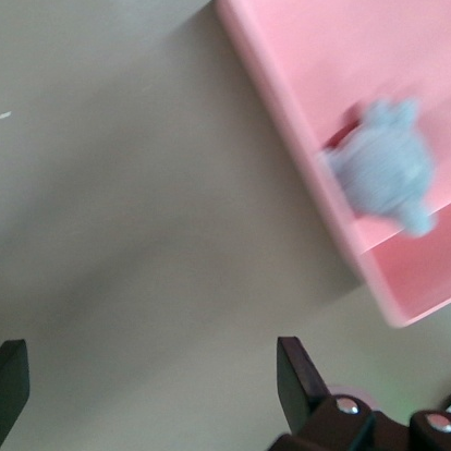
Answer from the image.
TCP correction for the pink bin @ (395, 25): 0.204 metres to the right, 0.181 metres up
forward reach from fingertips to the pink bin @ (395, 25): 0.228 metres
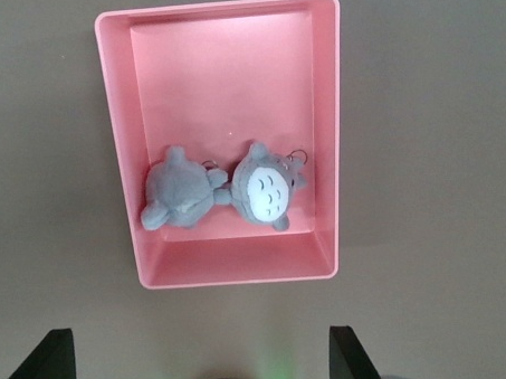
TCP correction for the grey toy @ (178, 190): 0.049 metres to the left, 0.002 metres up
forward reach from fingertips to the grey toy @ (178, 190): 0.361 metres
